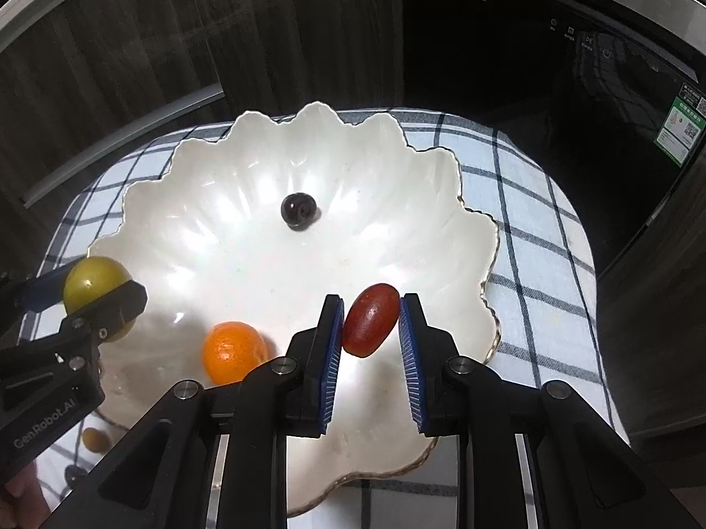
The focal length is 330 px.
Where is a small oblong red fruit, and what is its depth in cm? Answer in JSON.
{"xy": [371, 319], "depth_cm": 11.2}
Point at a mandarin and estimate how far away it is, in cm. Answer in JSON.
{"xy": [233, 352], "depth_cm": 16.1}
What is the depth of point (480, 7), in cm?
41.4
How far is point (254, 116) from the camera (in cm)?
26.4
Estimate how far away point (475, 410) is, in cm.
6.1
